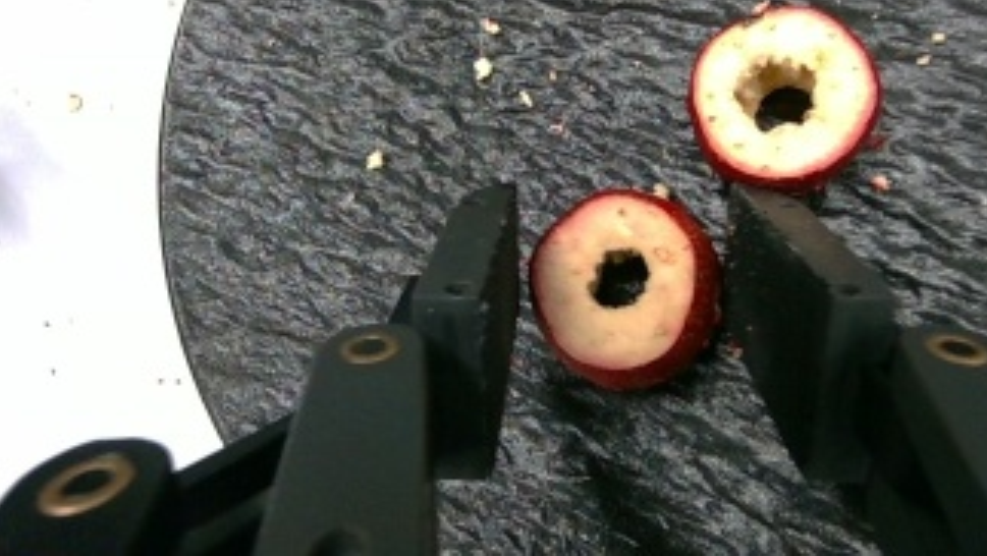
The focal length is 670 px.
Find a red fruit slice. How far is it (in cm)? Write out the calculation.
Pixel: (624, 273)
Opposite edges: (583, 200), (671, 375)
Size in the image = √((671 − 583)² + (375 − 200)²) = 196 px
True size ≈ 3.0 cm
Distance from the camera = focal length × true size / size in the image = 670 × 3.0 / 196 = 10.3 cm
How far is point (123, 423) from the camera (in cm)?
16.1
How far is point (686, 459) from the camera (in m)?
0.11
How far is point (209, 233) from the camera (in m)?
0.14
